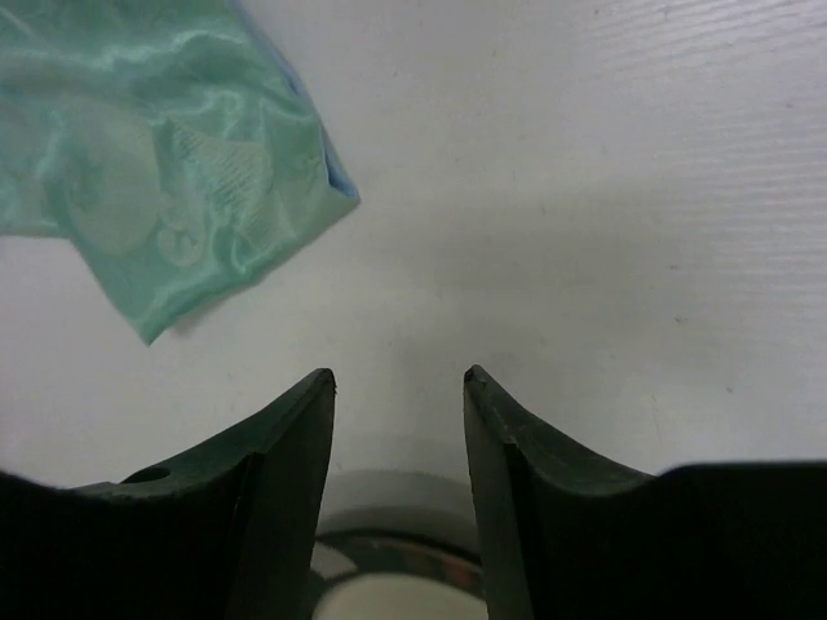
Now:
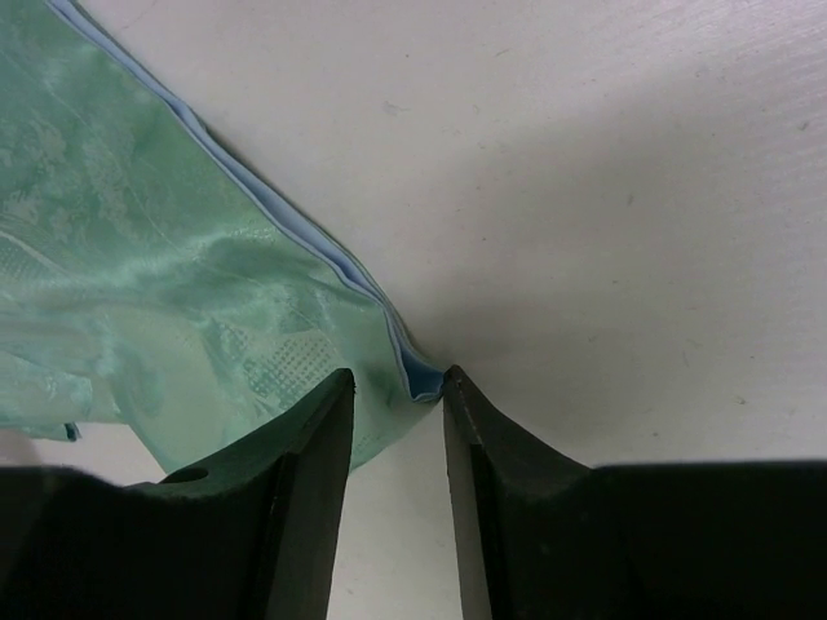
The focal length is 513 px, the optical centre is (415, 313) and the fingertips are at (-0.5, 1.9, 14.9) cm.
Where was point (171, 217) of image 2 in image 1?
[156, 8]
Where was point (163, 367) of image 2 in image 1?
[109, 163]
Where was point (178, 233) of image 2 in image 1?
[160, 24]
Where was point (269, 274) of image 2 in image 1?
[227, 80]
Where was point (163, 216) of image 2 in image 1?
[149, 6]
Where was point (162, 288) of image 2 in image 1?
[133, 77]
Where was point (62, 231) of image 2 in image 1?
[48, 6]
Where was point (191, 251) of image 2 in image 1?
[168, 43]
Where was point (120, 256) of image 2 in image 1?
[101, 38]
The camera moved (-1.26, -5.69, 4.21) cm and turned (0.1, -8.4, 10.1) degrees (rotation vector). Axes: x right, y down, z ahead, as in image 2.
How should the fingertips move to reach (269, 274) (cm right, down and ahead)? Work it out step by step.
Match in image 1: (227, 80)
Lens distortion: small
Without the rotation = (227, 80) rotated by (-0.1, 8.4, -10.1) degrees = (273, 120)
Disparity in y = 120 − 274 = -154 px
Pixels from centre = 120 − 313 = -193 px
Depth = (focal length × move down − pixels from centre × move ahead) ÷ disparity = (513 × (-5.69) − (-193) × 4.21) ÷ (-154) = (-2918.97 − (-812.53)) ÷ (-154) = -2106.44 ÷ (-154) = 13.7 cm
Right of the camera = (x − centre x) × depth ÷ focal length = (269 − 415) × 13.7 ÷ 513 = -3.9 cm
Down from the camera = (y − centre y) × depth ÷ focal length = (274 − 313) × 13.7 ÷ 513 = -1.0 cm
From the fingertips = (right, down, depth) − fingertips = (-3.9, -1.0, 13.7) − (-0.5, 1.9, 14.9) = (-3.4, -2.9, -1.2) cm
Is that point where the fingertips would close? no
